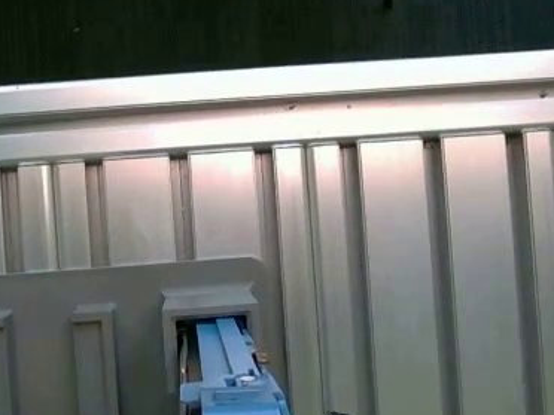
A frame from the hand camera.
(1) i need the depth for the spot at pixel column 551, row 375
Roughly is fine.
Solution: 12 inches
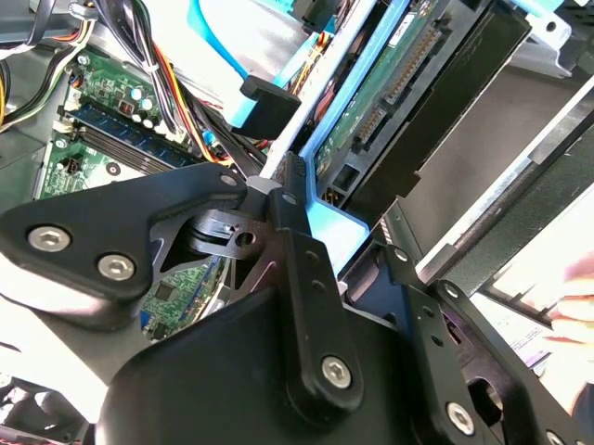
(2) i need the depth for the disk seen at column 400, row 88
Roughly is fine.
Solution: 5 inches
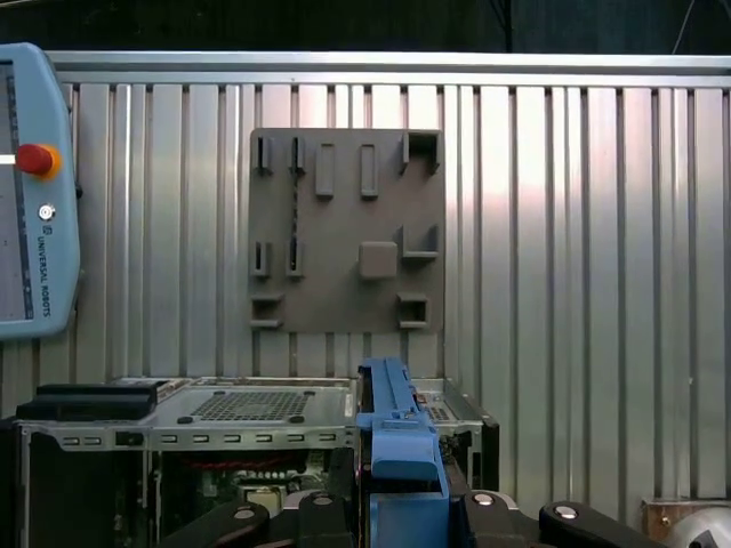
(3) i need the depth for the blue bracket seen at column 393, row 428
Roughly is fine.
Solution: 6 inches
